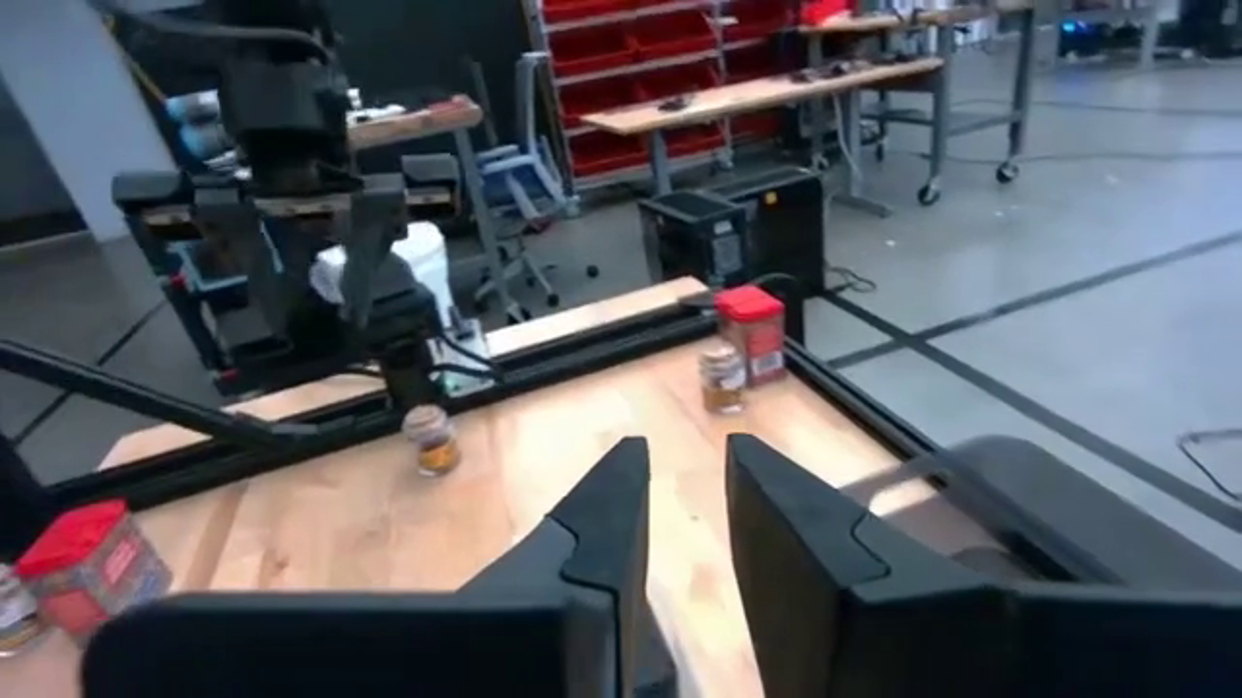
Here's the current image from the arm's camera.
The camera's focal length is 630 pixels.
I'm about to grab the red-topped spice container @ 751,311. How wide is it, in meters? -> 0.055 meters
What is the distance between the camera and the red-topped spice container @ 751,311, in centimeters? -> 58.3 centimeters
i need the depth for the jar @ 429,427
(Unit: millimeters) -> 560 millimeters
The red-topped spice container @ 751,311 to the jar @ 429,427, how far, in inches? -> 12.3 inches
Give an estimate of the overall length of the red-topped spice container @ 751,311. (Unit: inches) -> 3.7 inches
